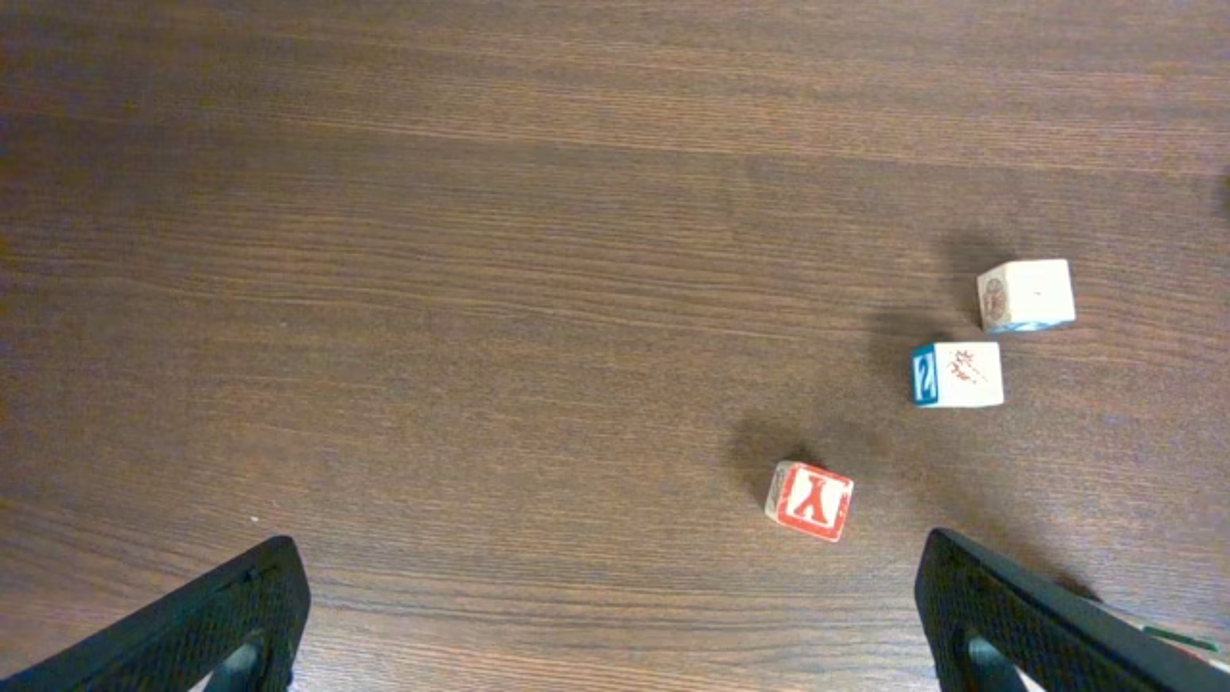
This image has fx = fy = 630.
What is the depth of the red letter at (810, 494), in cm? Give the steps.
True span ≈ 3.1 cm
Endpoints: (798, 530), (819, 468)
Span in the image = √((819 − 798)² + (530 − 468)²) = 65 px
Depth = focal length × true span / span in the image = 630 × 3.1 / 65 = 30.0 cm
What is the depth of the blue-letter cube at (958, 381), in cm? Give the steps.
True span ≈ 3.1 cm
Endpoints: (958, 343), (958, 406)
Span in the image = 406 − 343 = 63 px
Depth = focal length × true span / span in the image = 630 × 3.1 / 63 = 31.0 cm
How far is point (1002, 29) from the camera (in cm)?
36.0
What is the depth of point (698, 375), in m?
0.338
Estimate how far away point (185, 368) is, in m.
0.355
